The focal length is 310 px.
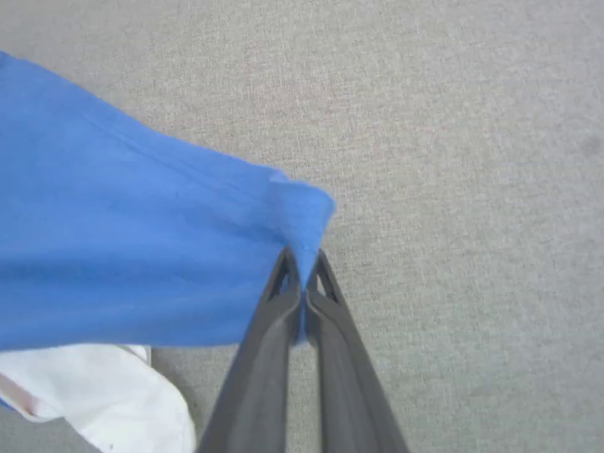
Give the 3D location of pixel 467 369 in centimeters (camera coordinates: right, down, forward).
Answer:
(7.8, 6.8, 14.9)

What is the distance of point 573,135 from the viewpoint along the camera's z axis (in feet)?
0.56

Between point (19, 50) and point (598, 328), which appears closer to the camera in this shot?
point (598, 328)

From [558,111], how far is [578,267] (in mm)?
87

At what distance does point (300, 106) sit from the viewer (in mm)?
186

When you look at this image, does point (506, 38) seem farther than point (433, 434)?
Yes

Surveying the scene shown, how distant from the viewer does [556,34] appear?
18.6cm

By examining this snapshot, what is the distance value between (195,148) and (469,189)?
15.5 cm

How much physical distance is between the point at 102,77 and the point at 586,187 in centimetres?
30.7

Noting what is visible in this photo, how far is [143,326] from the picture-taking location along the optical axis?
0.518ft

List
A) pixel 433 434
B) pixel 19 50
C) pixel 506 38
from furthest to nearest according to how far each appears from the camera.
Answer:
pixel 19 50 → pixel 506 38 → pixel 433 434

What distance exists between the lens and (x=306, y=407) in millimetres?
152

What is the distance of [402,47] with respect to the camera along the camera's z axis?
0.19 metres

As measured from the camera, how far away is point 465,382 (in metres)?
0.15

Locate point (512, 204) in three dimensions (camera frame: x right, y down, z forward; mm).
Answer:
(109, -12, 163)

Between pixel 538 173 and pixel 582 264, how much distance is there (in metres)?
0.05

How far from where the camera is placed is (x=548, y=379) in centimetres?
14.5

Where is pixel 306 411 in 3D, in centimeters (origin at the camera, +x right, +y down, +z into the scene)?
(0.2, 9.1, 15.2)

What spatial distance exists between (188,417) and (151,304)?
0.195 feet

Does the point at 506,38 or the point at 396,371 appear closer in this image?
the point at 396,371

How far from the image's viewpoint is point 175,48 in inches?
8.37

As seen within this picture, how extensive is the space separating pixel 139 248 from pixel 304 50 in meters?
0.16

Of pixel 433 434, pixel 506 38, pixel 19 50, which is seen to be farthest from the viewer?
pixel 19 50
